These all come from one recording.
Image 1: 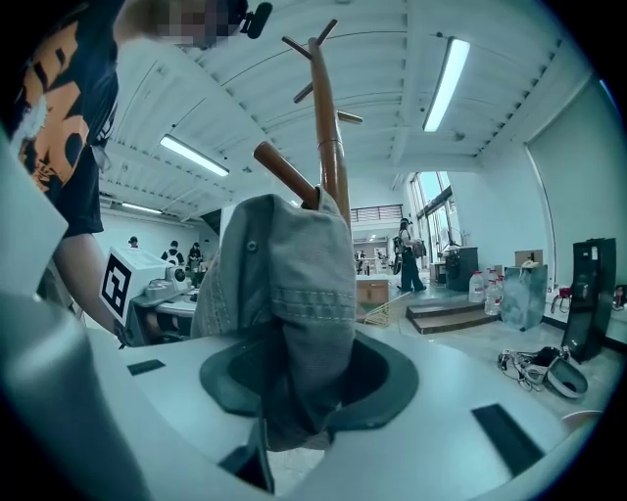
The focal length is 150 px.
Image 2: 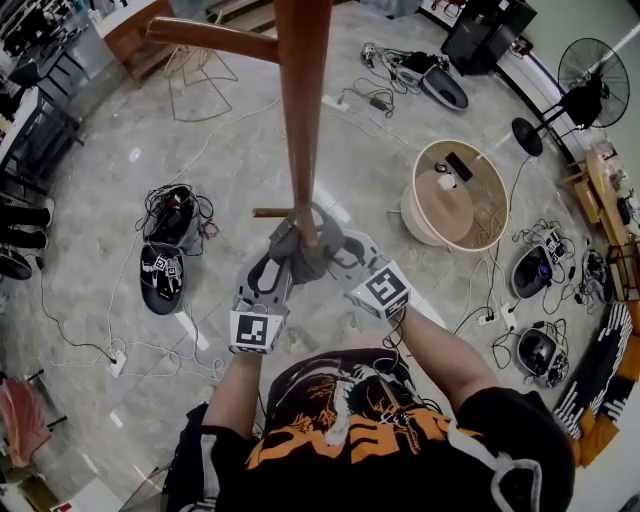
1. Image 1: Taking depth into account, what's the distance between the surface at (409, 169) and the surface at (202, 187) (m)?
4.40 m
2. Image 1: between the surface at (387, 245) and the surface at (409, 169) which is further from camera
the surface at (387, 245)
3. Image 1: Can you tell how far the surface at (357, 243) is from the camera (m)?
6.59 m
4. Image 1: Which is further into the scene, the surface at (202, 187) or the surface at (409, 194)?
the surface at (409, 194)
